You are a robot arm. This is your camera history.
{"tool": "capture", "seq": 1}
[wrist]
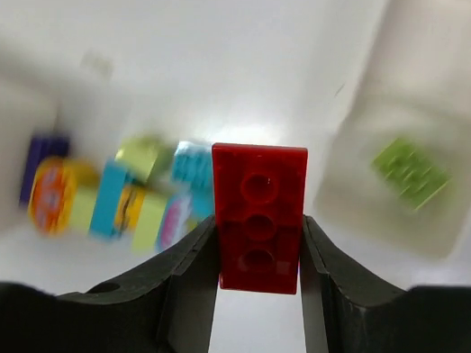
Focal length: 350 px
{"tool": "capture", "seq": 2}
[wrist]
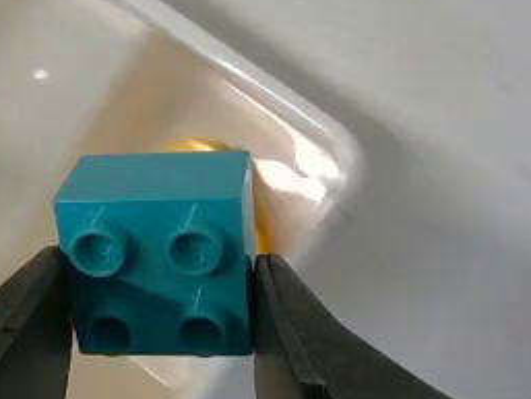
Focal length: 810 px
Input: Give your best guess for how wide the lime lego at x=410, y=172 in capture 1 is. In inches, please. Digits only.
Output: 1.9
